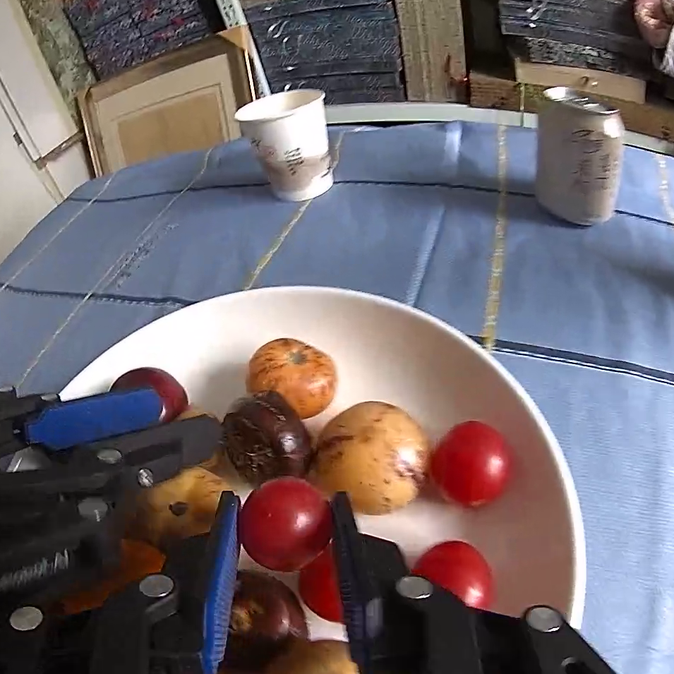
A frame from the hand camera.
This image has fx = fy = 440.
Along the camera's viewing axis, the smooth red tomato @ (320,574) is 13.3 cm out.
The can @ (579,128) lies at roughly 18.7 cm from the camera.
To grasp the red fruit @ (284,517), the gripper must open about 2.6 cm.
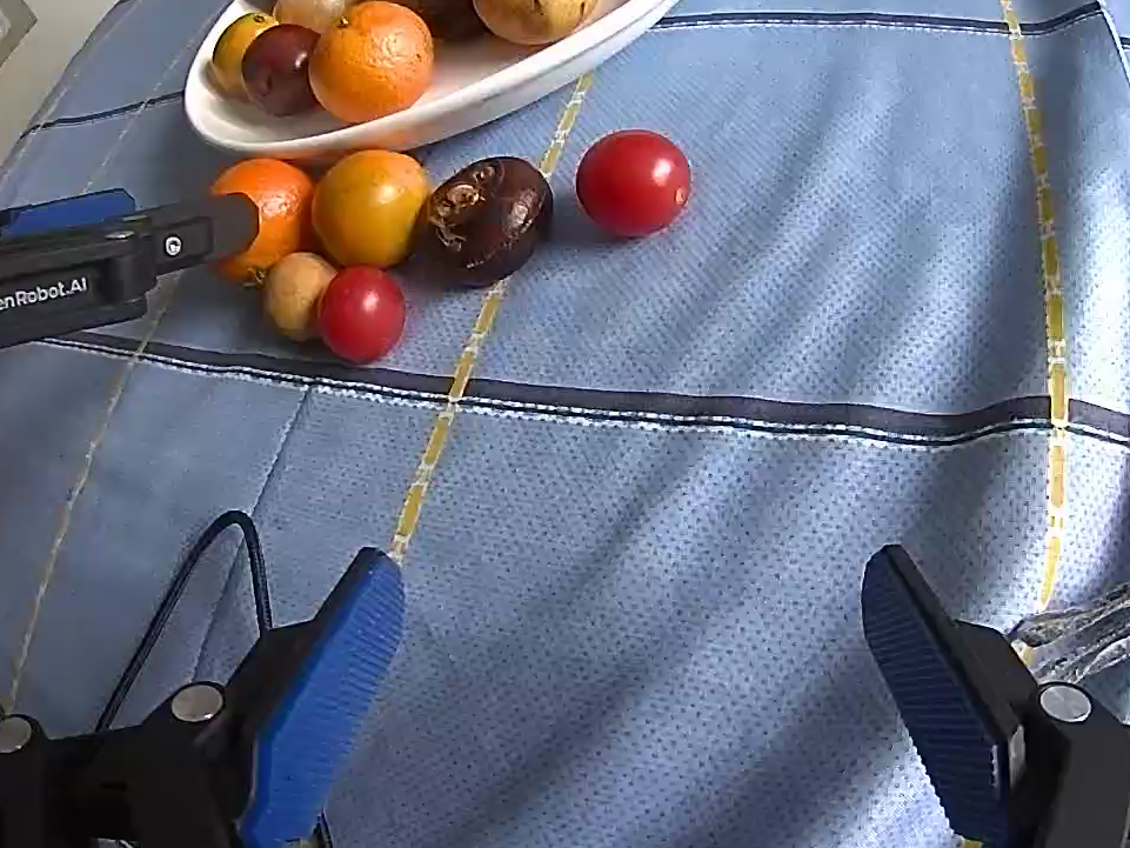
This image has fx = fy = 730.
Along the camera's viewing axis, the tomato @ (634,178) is 19.1 cm out.
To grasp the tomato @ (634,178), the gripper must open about 3.2 cm.
